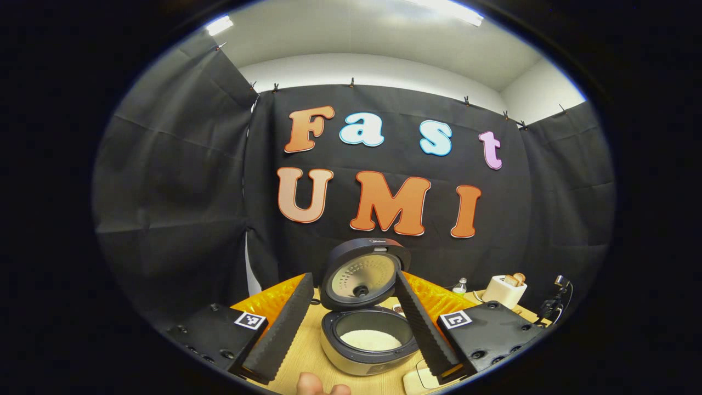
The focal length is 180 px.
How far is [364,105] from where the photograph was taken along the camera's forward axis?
864 mm

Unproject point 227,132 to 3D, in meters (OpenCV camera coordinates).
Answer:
(-0.677, -0.434, 0.737)

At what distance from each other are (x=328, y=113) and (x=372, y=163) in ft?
1.412

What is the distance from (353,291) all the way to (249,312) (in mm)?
410

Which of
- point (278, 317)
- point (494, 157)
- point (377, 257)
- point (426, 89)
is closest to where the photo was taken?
point (278, 317)

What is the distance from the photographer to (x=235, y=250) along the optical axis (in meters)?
0.818

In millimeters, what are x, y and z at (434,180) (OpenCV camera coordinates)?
(419, -114, 776)

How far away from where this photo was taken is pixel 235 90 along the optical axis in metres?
0.669

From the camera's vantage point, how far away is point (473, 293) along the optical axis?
26.76 inches

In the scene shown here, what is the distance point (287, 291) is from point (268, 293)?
0.014 meters

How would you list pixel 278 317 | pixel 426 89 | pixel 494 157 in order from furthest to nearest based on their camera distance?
pixel 426 89 > pixel 494 157 > pixel 278 317

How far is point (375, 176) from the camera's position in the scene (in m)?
0.814

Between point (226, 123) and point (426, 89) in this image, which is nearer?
point (226, 123)

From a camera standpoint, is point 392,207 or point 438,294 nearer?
point 438,294

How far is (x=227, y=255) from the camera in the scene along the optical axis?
2.448ft

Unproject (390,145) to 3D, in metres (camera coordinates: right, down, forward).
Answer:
(0.211, -0.317, 0.831)

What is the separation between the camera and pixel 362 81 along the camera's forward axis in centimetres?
88.4

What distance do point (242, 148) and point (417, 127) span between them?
103.6 cm

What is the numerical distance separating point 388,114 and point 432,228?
2.352 feet

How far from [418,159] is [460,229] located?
450mm

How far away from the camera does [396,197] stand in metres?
0.792

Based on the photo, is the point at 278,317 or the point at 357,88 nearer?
the point at 278,317

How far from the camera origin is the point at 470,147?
74.6 centimetres
